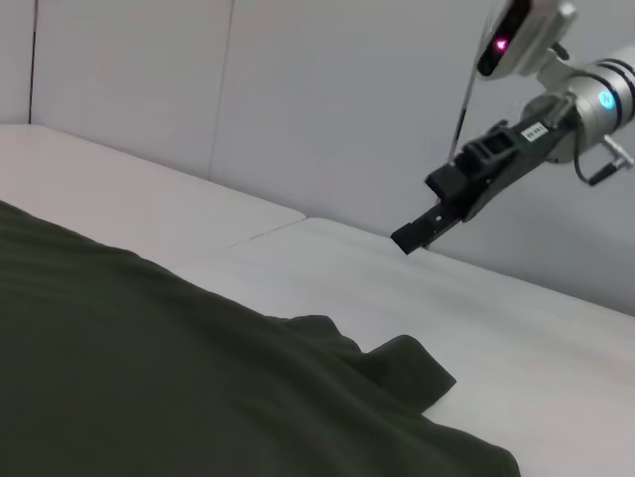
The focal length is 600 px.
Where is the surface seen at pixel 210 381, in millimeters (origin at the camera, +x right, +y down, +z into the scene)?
(-71, 99, 434)

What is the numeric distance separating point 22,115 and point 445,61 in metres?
0.77

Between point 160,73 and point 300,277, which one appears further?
point 160,73

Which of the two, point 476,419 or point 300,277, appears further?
point 300,277

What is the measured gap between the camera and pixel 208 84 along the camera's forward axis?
3.204 ft

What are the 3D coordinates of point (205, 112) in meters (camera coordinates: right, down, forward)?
(-0.171, -0.212, 0.990)

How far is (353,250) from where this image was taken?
799mm

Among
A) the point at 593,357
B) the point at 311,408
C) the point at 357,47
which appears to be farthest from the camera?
the point at 357,47

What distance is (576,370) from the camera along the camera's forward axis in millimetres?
583

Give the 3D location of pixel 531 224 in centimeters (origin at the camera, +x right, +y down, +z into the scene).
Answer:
(29.2, -2.5, 80.7)

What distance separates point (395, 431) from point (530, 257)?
1.582ft

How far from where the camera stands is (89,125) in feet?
3.57

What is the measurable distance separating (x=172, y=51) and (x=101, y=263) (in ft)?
1.71

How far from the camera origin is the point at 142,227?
2.381 feet

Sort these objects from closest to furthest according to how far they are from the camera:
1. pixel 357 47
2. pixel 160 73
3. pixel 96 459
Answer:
pixel 96 459
pixel 357 47
pixel 160 73

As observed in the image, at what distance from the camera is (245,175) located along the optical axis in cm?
98.3

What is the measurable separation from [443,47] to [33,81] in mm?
743

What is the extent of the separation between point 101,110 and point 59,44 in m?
0.14

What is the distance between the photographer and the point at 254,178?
977mm

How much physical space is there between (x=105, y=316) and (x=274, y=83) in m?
0.54

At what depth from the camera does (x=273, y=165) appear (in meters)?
0.96

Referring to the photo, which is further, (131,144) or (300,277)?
(131,144)

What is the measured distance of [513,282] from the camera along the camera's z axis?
0.81 m
